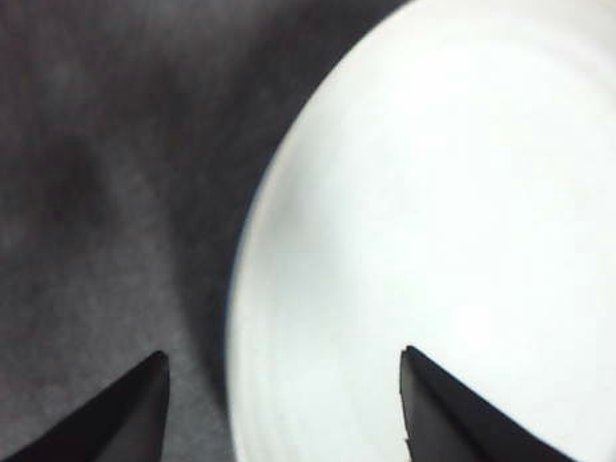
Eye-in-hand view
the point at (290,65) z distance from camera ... 18.6 cm
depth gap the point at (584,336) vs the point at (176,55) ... 4.8 cm
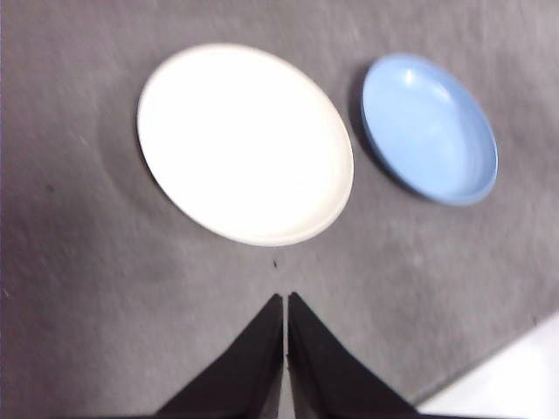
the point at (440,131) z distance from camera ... 50.5 cm
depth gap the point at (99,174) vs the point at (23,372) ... 6.5 cm
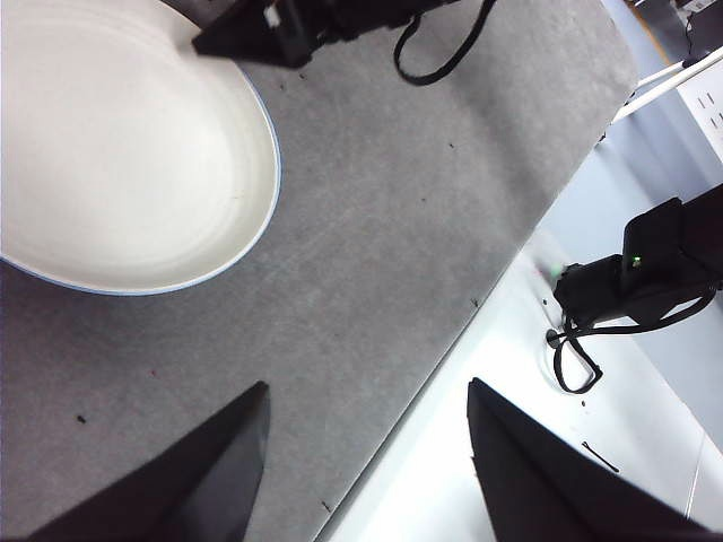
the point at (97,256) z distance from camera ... 29.1 cm
